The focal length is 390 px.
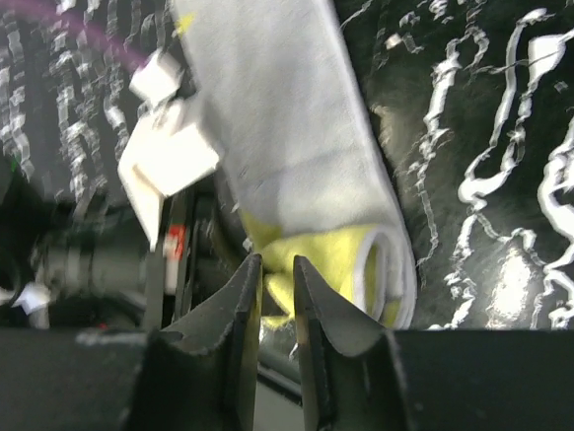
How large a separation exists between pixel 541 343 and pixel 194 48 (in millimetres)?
331

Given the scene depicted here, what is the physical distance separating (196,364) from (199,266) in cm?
20.2

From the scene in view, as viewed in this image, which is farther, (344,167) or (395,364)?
(344,167)

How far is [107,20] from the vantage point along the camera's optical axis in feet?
1.202

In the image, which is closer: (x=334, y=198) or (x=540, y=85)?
(x=540, y=85)

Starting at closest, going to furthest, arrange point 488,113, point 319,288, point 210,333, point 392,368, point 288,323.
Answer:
point 392,368, point 210,333, point 319,288, point 488,113, point 288,323

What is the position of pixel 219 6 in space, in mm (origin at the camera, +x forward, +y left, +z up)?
(290, 51, 159)

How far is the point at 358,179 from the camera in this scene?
0.249m

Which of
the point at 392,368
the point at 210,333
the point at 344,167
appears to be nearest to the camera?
the point at 392,368

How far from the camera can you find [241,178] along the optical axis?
1.036 ft

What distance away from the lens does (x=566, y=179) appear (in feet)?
0.661

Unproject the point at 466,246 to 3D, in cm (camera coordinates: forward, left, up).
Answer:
(23.6, -10.9, -1.9)

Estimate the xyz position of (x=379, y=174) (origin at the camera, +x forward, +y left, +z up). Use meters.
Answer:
(0.243, -0.058, 0.026)

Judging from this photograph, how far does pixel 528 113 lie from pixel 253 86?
179 millimetres

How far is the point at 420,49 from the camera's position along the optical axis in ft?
0.739

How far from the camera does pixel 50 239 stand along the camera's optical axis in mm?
211

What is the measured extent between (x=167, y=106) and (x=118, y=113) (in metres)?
0.237

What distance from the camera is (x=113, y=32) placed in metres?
0.365

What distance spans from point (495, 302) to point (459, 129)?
106mm

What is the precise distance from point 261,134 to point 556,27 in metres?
0.186

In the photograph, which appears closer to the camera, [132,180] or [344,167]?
[132,180]

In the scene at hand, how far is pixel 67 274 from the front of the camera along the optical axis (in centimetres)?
21.7

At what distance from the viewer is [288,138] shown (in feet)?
0.915
